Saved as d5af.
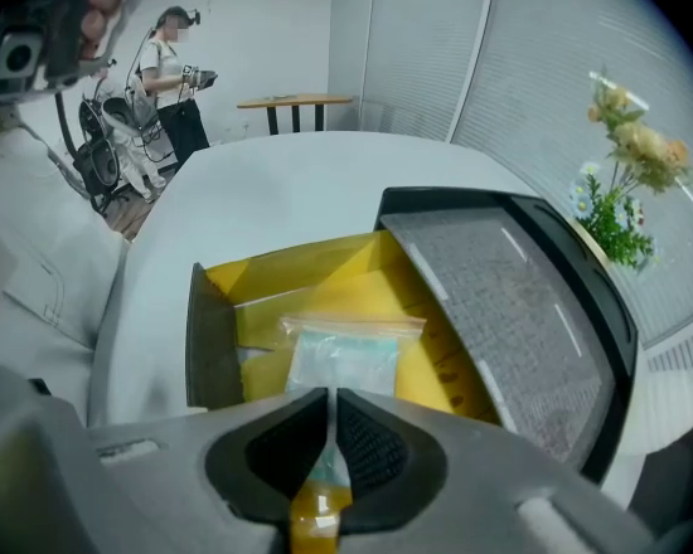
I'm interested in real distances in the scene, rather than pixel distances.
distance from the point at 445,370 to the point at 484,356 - 5.8 centimeters.
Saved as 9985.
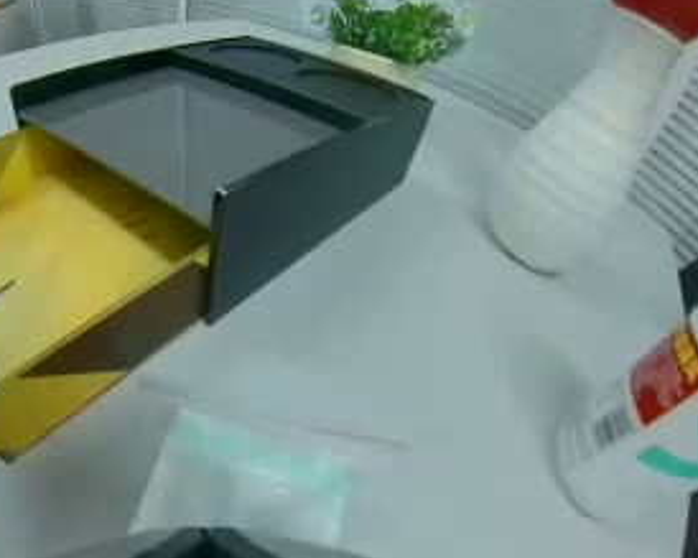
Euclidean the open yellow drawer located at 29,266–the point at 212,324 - 11.8 centimeters.
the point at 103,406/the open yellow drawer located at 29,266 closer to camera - The point at 103,406.
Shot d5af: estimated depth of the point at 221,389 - 7.9 centimeters.
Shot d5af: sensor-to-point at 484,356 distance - 7.2 centimeters.
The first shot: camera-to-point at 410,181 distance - 30.3 centimeters.
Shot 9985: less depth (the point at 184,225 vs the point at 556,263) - The point at 184,225.
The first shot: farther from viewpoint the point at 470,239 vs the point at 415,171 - The point at 415,171.
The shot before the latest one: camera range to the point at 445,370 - 12.0 centimeters.
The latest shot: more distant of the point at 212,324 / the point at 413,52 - The point at 413,52.
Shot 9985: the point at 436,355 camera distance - 23.2 centimeters.
